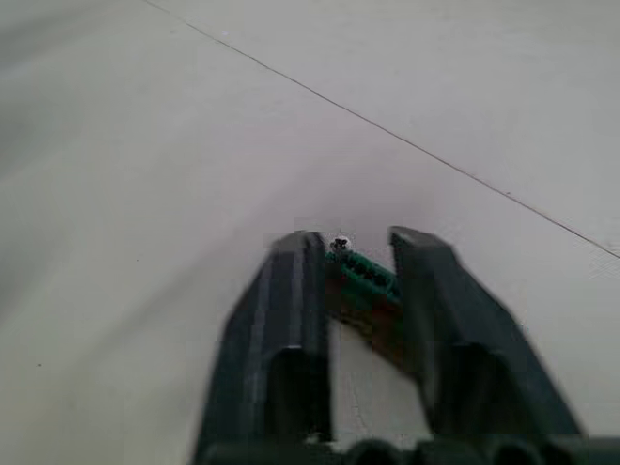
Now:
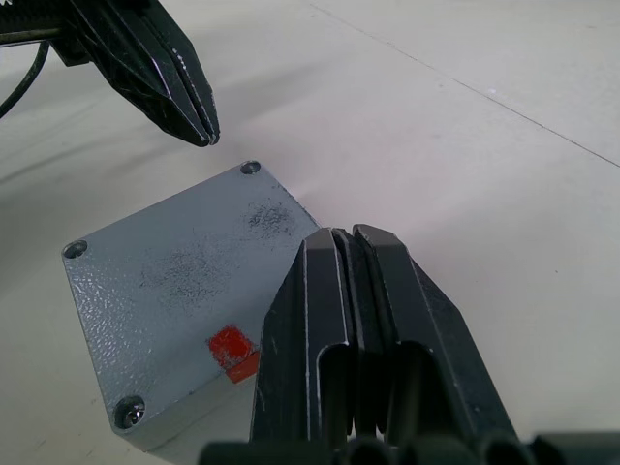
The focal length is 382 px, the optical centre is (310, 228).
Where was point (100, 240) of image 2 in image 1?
out of view
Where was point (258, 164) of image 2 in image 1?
moved
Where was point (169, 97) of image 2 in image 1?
moved
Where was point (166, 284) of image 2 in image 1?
out of view
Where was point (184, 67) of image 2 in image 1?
moved
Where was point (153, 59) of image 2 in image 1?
moved
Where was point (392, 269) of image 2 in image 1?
on the gripper
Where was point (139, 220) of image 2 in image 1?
out of view
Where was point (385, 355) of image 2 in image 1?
on the gripper
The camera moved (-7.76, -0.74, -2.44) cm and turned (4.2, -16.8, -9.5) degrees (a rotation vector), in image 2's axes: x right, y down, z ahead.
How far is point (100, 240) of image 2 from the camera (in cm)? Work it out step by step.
Same point in image 1: out of view, so can't triangulate
Estimated depth ~ 12.7 cm
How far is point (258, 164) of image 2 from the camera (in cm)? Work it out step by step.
Same point in image 1: it moved, so can't triangulate
Estimated depth ~ 14.9 cm
